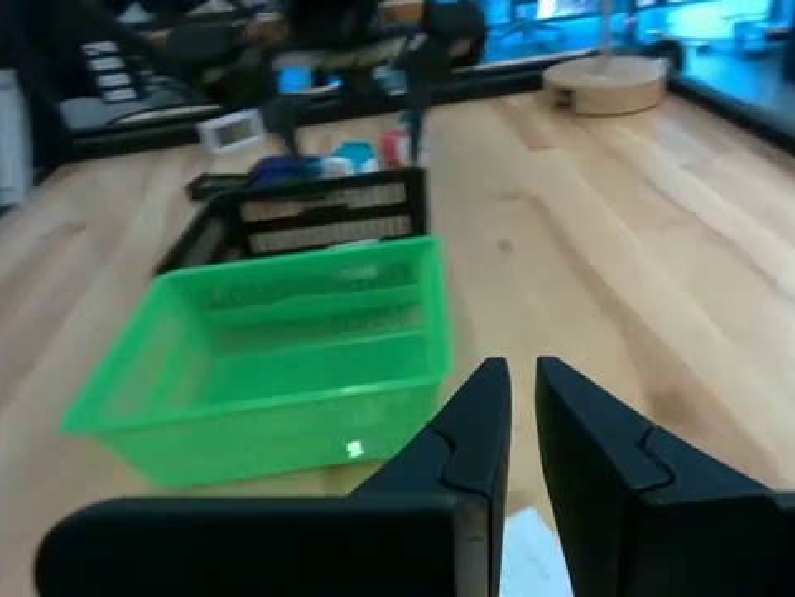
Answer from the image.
The green basket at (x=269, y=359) is located 24.2 cm from the end effector's fingertips.
